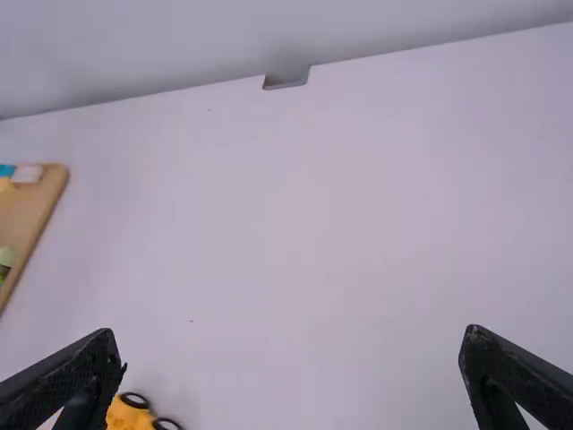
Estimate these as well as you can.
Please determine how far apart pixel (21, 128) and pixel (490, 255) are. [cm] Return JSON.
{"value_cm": 85.7}
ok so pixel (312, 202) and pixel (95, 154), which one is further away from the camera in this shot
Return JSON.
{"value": "pixel (95, 154)"}
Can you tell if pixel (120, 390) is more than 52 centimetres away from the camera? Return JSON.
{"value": false}
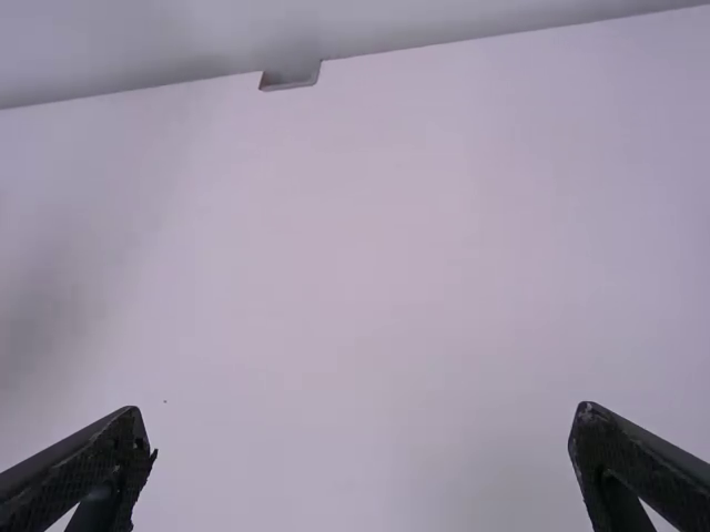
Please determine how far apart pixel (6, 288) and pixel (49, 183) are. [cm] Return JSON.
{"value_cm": 12.6}
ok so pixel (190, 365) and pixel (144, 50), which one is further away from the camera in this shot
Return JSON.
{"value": "pixel (144, 50)"}
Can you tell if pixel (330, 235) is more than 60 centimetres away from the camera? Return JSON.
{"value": false}
